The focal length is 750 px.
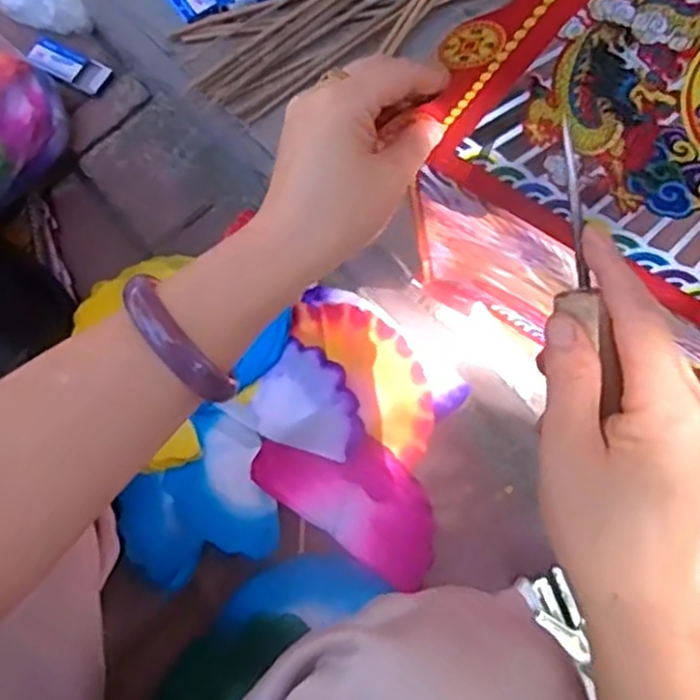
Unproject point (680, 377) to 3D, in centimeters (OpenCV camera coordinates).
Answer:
(11.8, 0.8, 27.8)

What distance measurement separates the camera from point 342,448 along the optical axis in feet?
2.314

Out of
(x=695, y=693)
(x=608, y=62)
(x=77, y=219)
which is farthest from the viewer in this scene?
(x=77, y=219)

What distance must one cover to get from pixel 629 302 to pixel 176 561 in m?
0.523

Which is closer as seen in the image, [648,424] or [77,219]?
[648,424]

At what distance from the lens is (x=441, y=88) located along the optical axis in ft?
1.129

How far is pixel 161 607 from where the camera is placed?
2.303ft

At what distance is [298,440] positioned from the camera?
69.9 cm

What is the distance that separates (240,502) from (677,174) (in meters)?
0.493

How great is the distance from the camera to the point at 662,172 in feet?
1.116

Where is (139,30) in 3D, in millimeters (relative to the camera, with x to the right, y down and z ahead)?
(-232, -352, 777)

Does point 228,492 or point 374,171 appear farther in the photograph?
point 228,492

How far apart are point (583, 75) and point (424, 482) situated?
469 millimetres

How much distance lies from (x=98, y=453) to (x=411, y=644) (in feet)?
0.474

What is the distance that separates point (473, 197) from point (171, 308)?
0.620ft

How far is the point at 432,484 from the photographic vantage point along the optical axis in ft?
2.369

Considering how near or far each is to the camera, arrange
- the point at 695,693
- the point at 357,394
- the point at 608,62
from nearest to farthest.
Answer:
the point at 695,693, the point at 608,62, the point at 357,394

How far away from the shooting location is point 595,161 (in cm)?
35.3

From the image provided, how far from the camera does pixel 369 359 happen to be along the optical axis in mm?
711

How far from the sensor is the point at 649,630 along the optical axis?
275 millimetres

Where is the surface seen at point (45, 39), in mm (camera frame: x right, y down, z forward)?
(-356, -363, 819)

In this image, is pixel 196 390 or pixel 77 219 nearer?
pixel 196 390

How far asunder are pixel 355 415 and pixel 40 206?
0.412 m
